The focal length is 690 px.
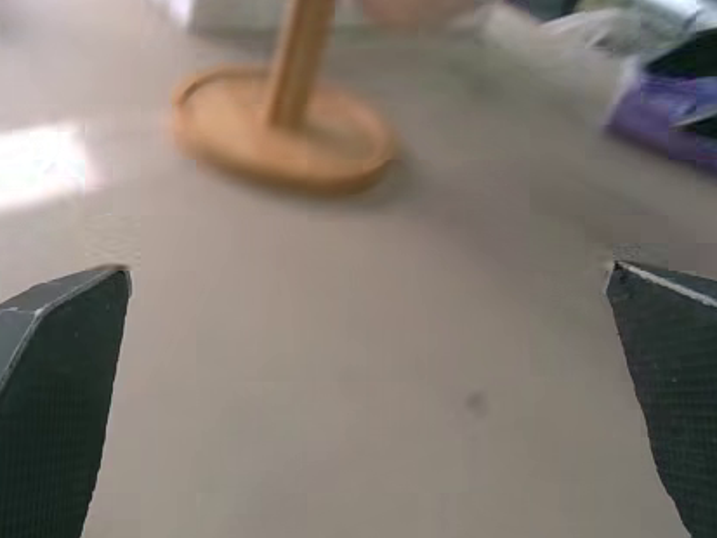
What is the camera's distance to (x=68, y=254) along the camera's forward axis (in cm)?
23.5

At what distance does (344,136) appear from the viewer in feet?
1.183

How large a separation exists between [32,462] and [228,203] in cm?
23.3

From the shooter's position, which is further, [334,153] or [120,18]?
[120,18]

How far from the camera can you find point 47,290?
7.9 cm

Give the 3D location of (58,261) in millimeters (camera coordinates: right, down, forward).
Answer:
(-104, -3, 230)

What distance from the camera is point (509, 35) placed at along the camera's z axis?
680 millimetres

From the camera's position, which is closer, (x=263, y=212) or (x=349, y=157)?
(x=263, y=212)

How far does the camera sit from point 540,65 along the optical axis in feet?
2.036

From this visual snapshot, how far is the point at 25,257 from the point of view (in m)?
0.226

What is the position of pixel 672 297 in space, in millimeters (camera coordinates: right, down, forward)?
(40, 4, 89)

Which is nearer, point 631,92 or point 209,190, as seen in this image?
point 209,190

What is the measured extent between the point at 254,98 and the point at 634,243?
0.217 m

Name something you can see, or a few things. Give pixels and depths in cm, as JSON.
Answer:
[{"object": "purple tissue pack", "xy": [653, 111], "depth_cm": 50.7}]

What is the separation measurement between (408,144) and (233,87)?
0.106m

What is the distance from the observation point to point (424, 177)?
37.3cm

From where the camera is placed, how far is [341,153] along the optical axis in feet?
1.132

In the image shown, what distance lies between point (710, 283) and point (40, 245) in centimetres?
21.4
